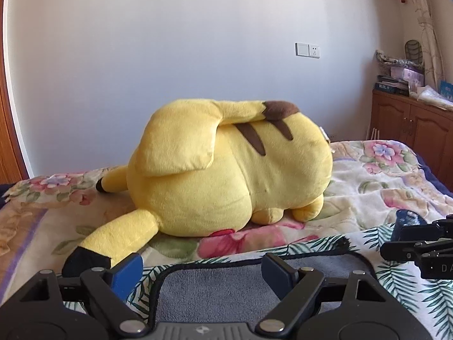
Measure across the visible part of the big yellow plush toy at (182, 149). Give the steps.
True size ~ 22.6 cm
Edges: (172, 102), (203, 236)
Size in pixels = sqrt((203 - 172)**2 + (236 - 102)**2) = 138 px
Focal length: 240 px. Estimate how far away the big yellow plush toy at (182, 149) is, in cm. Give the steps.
Depth = focal length * true size / size in pixels = 240 * 22.6 / 138 = 39.3 cm
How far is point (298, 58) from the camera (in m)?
1.188
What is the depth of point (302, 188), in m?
0.402
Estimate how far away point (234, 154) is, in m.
0.388
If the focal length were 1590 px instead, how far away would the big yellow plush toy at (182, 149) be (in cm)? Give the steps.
Depth = focal length * true size / size in pixels = 1590 * 22.6 / 138 = 260.4 cm
